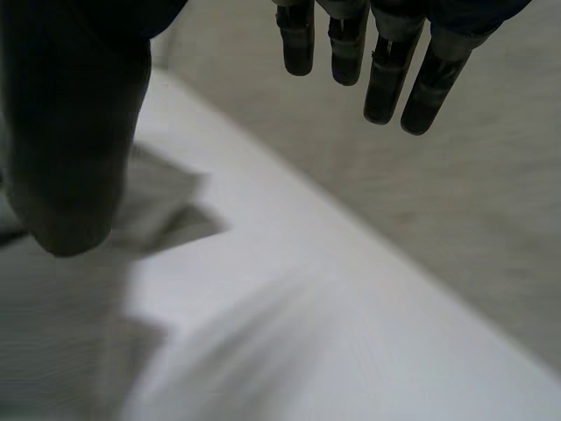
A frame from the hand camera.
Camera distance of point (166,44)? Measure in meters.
0.94 meters.
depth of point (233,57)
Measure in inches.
It's 33 inches away.
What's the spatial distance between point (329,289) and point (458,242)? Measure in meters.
They're about 0.31 meters apart.
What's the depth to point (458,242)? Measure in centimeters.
65 centimeters or so.
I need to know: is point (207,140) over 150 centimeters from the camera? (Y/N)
N
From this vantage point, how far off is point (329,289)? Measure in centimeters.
The camera is 49 centimeters from point (329,289).
